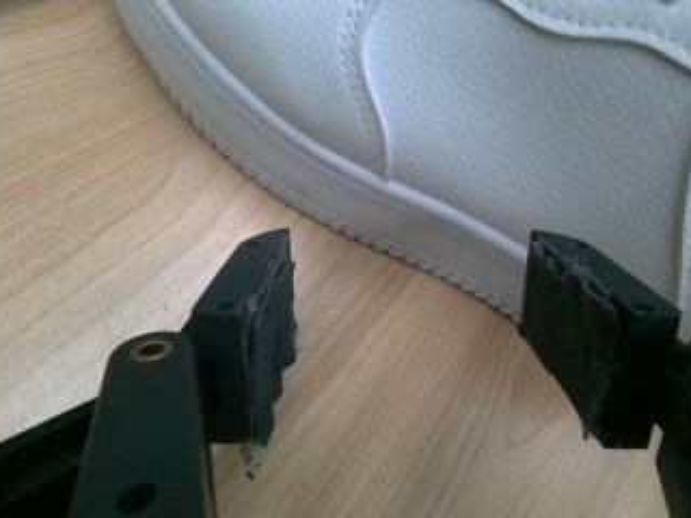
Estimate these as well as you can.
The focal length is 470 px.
> What's the camera's distance to pixel (182, 234)?
approximately 136 mm
> is pixel (553, 409) more distant from the lens than pixel (50, 348)
yes
> Is pixel (383, 96) at less than 70 mm from the camera?
no
> Relative to the camera, is pixel (610, 139) farther off than pixel (299, 249)?
no
> What's the spatial distance between pixel (299, 249) and pixel (383, 96)?
approximately 51 mm
> Guess how far pixel (324, 52) is from the lens.
approximately 120 mm
> what's the real distance pixel (182, 234) to pixel (553, 409)
approximately 125 mm
> Give me the direct distance from pixel (50, 348) to pixel (324, 52).
approximately 100 mm
